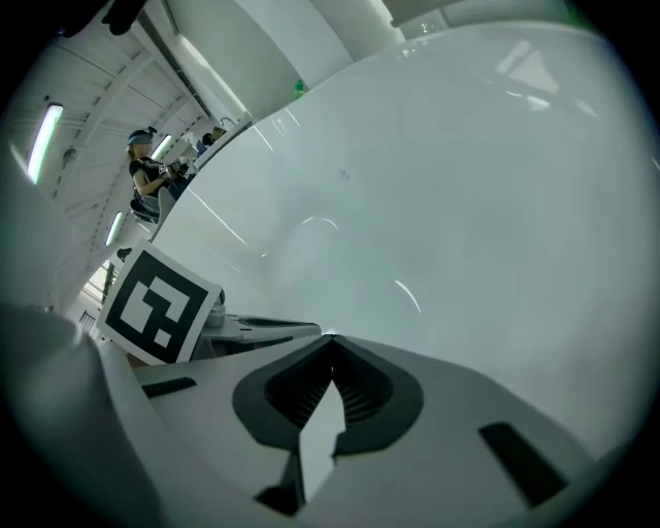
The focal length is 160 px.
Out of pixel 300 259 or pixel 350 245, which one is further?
pixel 300 259

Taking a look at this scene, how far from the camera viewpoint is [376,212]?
350 millimetres

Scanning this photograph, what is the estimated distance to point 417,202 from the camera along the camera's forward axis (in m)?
0.26

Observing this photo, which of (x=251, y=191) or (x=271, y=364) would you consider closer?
(x=271, y=364)

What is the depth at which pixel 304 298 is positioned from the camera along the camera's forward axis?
0.49 m

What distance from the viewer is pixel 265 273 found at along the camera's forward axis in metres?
0.65

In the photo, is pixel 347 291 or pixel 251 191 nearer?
pixel 347 291

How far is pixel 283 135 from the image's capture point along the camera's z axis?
49.6cm

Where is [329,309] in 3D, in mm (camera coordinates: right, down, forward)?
(-7, 134, 426)

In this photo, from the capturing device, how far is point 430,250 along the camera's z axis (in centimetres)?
27.3

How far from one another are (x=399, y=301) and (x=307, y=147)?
511 mm

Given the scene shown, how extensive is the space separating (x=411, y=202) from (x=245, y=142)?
0.79m

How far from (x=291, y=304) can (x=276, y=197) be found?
0.51 meters

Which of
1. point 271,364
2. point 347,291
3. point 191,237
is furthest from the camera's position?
point 191,237

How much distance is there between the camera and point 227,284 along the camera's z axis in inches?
23.71

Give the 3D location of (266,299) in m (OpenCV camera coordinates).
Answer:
(-0.251, 0.145, 0.567)

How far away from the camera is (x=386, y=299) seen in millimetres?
346

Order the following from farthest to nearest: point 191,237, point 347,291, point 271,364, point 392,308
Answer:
point 191,237 > point 347,291 > point 392,308 > point 271,364

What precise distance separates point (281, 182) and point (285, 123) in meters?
0.28

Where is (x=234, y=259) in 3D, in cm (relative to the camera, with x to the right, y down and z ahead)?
(-46.0, -1.3, 66.9)

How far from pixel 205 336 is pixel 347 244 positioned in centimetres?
42.6

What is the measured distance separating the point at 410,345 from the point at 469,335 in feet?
0.38

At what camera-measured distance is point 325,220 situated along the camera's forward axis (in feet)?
1.98
